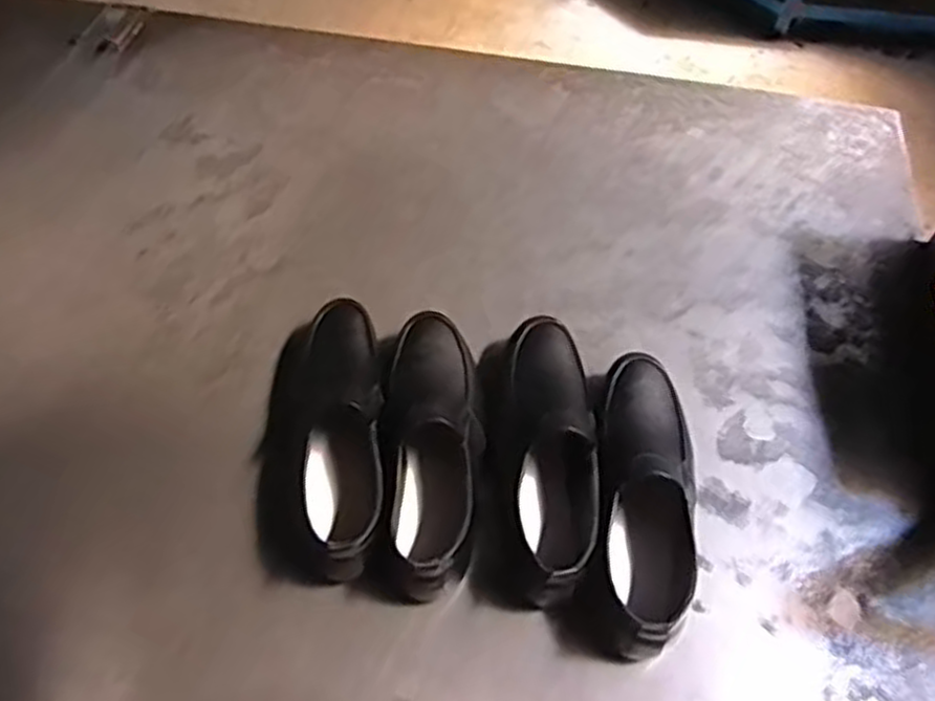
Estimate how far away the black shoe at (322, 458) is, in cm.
77.9
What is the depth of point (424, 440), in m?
0.73
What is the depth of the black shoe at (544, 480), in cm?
77.1
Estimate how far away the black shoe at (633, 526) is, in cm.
74.1
